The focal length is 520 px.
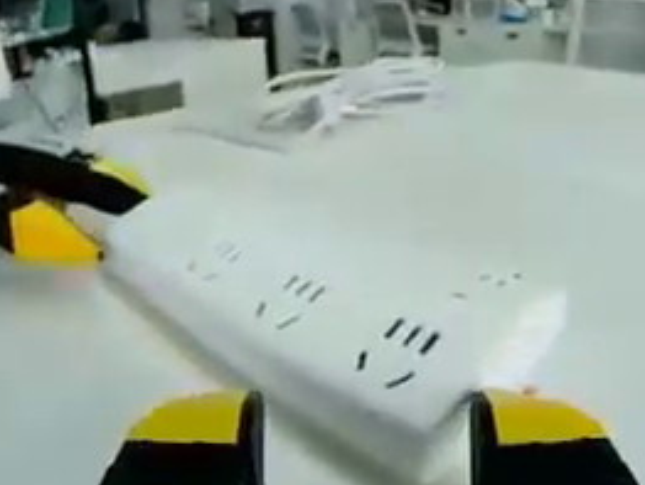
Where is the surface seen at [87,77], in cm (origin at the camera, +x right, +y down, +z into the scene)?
(-81.6, -53.5, 159.3)

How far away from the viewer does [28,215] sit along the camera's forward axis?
0.761 feet

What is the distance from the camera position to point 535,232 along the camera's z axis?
260mm

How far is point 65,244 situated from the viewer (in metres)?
0.23

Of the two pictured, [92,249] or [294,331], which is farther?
[92,249]

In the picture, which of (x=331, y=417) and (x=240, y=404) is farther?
(x=331, y=417)

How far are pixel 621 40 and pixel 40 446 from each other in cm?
184.6

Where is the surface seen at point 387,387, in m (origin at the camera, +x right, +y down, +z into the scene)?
(0.017, 0.039, 0.134)

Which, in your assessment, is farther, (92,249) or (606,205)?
(606,205)

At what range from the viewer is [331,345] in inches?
5.93

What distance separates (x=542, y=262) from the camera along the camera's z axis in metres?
0.23

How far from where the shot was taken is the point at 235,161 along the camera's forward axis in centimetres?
43.5

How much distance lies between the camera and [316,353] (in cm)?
15.0

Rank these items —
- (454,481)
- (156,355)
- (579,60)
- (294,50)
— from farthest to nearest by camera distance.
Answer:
(294,50), (579,60), (156,355), (454,481)

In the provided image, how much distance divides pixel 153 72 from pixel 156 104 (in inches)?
5.32

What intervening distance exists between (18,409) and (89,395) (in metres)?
0.03

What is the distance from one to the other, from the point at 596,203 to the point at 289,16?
180.36 inches

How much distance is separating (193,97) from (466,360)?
2.14m

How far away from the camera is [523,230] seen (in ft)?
0.87

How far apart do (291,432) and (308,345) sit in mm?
29

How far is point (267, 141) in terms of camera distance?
1.592 ft

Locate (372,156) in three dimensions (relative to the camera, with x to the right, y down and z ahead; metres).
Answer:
(0.040, -0.069, 0.414)

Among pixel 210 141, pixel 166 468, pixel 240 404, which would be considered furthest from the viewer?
pixel 210 141
